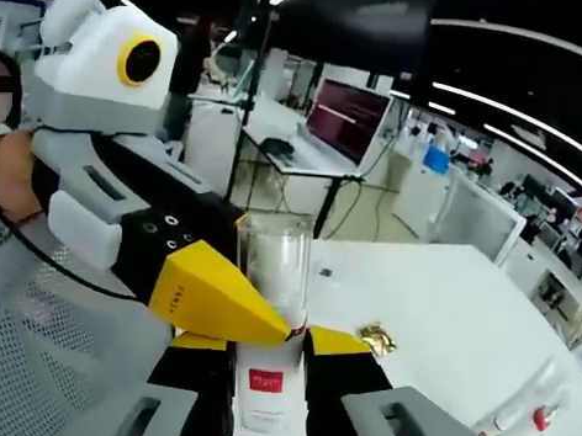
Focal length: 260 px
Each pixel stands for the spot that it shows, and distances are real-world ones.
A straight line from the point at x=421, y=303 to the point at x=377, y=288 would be 5 inches long.
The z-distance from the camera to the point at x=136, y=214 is 3 inches.
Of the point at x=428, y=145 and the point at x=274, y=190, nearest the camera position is the point at x=274, y=190.
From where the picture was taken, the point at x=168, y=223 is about 3 inches away.
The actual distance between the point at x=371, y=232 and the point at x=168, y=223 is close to 102 inches.
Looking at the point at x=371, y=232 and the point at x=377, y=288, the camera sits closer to the point at x=377, y=288.
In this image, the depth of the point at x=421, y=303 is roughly 20 inches.
